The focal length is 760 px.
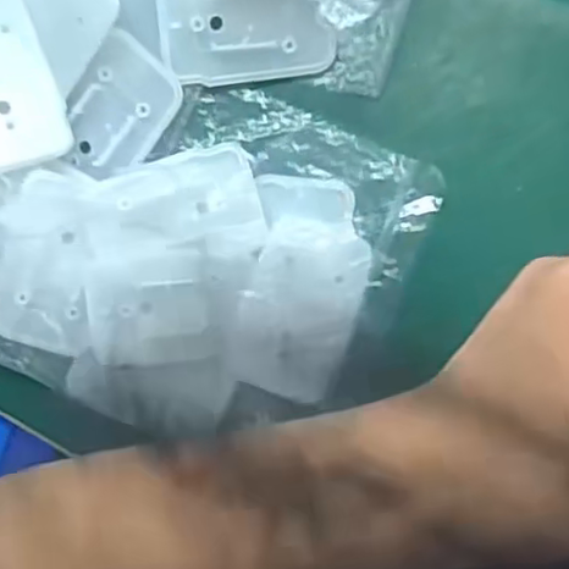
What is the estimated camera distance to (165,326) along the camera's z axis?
1.035ft

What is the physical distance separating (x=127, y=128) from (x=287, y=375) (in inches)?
4.68

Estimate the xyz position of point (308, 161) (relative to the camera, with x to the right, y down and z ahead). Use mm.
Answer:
(10, -48, 311)

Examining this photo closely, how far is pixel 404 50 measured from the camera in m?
0.305

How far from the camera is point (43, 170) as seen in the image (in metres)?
0.315

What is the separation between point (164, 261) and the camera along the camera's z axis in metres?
0.313

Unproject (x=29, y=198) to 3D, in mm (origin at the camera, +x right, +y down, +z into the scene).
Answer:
(-102, -34, 314)

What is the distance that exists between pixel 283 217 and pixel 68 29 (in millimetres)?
111

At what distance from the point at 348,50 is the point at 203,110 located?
0.062m

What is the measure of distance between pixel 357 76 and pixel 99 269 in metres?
0.128

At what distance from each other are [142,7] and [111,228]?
8.7 centimetres

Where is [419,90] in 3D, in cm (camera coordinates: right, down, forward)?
(5.2, -7.4, 30.4)

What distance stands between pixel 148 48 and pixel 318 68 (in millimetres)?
68

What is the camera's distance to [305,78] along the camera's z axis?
1.033ft

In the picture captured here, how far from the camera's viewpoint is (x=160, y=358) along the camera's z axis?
318 millimetres

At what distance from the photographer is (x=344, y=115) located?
310 mm

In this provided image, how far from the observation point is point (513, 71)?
298mm

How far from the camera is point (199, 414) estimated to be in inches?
12.50
